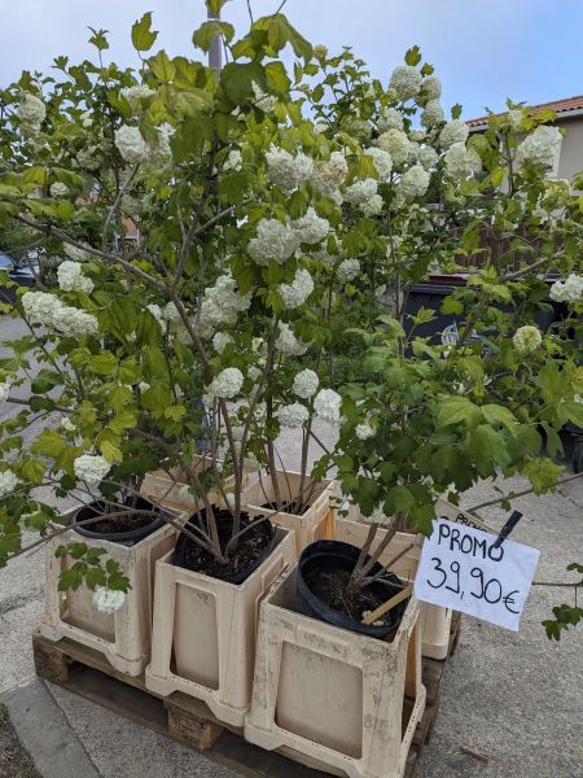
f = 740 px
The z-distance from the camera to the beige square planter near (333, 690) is 67 inches.
